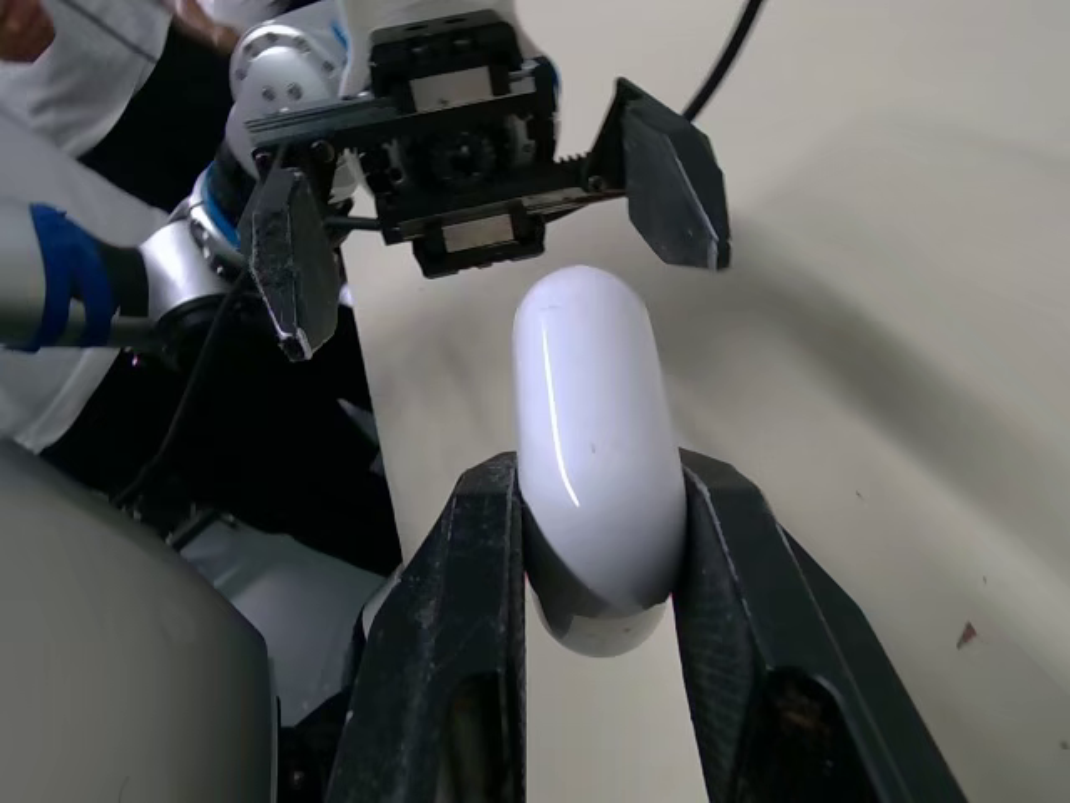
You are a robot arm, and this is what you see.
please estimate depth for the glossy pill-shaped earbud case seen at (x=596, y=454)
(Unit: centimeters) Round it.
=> 8
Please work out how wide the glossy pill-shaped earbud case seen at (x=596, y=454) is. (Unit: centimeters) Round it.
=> 2
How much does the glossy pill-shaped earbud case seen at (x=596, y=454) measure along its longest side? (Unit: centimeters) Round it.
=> 5
